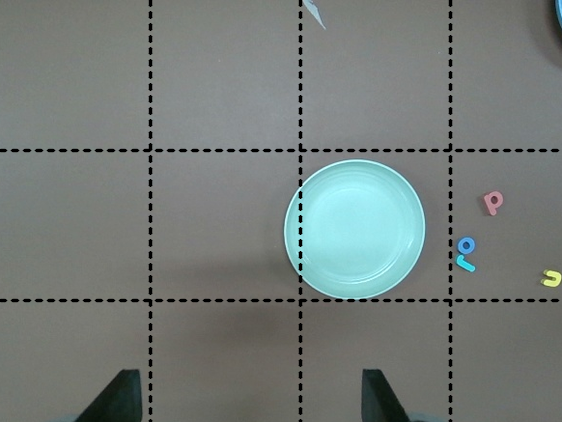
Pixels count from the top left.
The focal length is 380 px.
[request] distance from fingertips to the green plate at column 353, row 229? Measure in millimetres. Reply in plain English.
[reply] Distance is 404 mm.
